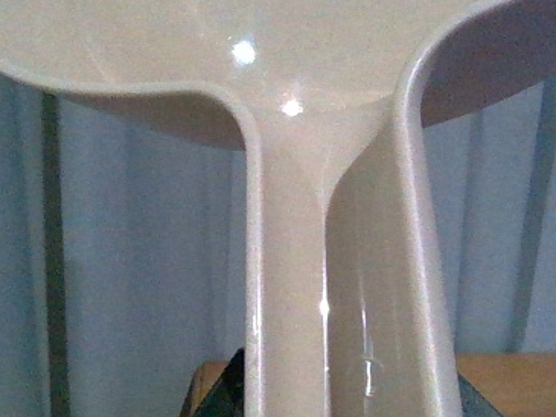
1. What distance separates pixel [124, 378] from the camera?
Approximately 66.5 centimeters.
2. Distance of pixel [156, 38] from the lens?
Approximately 20.2 centimeters.
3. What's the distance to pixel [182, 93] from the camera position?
Approximately 10.3 centimeters.
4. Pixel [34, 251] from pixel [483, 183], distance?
Approximately 52.4 centimeters.
